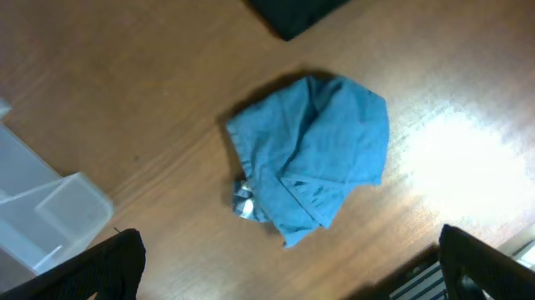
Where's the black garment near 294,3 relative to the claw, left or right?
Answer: Right
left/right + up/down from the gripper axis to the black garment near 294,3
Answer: 12 mm to the right, 77 mm up
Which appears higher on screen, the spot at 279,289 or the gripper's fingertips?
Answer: The gripper's fingertips
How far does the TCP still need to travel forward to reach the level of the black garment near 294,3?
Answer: 259 mm
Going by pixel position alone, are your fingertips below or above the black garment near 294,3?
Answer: Below
